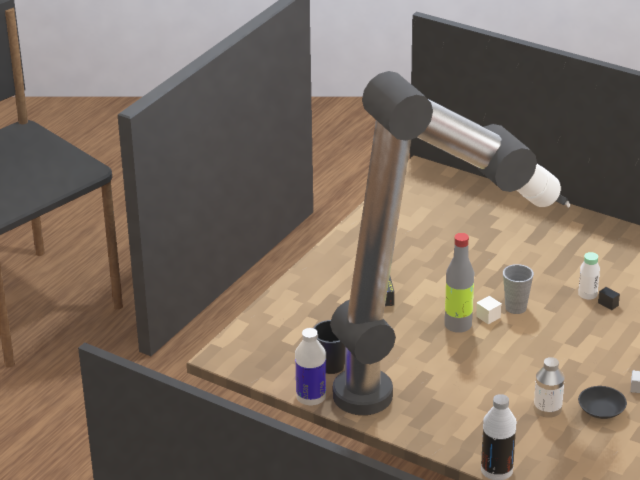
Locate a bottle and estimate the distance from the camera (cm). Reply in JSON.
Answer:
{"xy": [549, 389], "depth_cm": 347.8}

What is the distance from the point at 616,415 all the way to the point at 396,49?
2.623m

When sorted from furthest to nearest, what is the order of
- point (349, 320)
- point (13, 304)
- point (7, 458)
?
point (13, 304) > point (7, 458) > point (349, 320)

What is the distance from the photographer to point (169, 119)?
453.1 centimetres

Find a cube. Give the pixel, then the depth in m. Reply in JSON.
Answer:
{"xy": [488, 310], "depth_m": 3.758}

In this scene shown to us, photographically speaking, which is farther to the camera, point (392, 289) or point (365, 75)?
point (365, 75)

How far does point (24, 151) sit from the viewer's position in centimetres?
484.1

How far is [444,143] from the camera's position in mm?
3253

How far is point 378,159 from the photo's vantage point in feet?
10.669

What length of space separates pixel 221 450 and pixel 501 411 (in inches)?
21.09

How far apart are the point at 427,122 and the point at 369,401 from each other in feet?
2.069

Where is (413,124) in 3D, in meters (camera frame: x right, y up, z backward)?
(0.173, 0.213, -3.199)

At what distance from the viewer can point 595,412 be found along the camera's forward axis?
11.561 ft

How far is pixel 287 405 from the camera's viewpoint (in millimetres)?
3573

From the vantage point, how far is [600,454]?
342.4 centimetres

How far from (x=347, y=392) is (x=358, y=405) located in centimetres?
4.1

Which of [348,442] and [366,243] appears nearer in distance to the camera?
[366,243]

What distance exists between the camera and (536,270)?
3943 mm

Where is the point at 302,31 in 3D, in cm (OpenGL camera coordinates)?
(-5.0, 60.1, -499.8)
